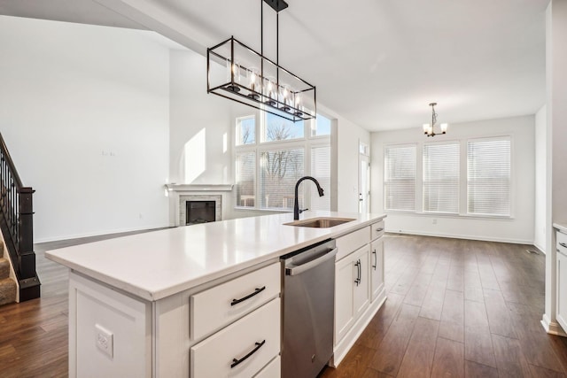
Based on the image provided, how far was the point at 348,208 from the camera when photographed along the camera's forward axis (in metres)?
5.96

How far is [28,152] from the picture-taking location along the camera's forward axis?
5320 mm

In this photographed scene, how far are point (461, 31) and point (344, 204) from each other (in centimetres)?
364

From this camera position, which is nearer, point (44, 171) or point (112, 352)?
point (112, 352)

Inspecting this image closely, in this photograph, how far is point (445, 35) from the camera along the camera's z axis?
8.91 ft

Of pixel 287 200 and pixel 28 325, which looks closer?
pixel 28 325

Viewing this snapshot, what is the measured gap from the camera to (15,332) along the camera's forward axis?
7.19ft

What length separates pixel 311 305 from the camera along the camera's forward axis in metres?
1.51

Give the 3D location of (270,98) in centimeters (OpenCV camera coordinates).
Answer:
(-10, -70, 215)

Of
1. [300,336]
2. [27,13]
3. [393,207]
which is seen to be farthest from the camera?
[393,207]

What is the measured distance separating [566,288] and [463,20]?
2298 millimetres

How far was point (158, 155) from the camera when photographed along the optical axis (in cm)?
745

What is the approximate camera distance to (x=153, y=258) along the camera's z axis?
1.08 metres

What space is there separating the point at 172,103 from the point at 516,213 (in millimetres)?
8628

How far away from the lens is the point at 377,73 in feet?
11.9

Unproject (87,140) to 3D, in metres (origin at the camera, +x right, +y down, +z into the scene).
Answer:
(-4.33, -1.08, 6.11)

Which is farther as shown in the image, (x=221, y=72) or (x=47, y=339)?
(x=221, y=72)

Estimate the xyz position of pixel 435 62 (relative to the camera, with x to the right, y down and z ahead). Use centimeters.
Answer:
(180, -150, 328)

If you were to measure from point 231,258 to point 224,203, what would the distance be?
23.9 feet

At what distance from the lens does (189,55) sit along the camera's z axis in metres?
8.01

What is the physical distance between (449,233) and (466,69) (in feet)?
13.4

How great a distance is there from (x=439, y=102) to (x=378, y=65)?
6.77 ft

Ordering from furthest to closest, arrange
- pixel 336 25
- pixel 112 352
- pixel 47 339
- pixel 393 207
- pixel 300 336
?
pixel 393 207 → pixel 336 25 → pixel 47 339 → pixel 300 336 → pixel 112 352
